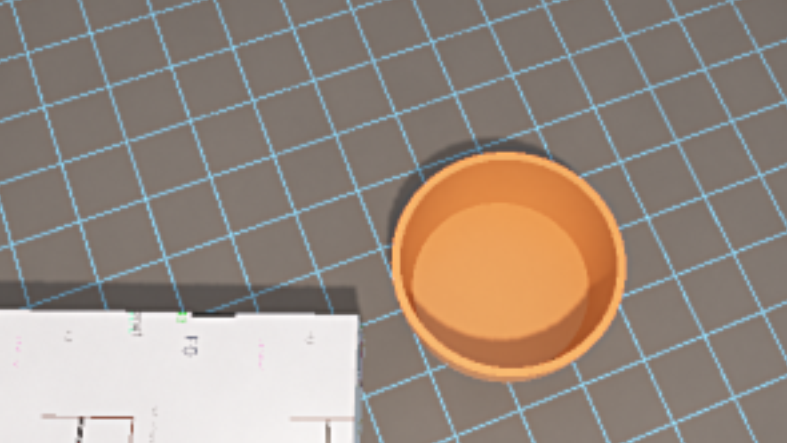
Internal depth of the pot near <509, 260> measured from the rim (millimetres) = 42
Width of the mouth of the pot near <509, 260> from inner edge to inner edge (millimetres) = 99
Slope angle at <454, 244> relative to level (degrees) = 0
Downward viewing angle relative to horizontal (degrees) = 70
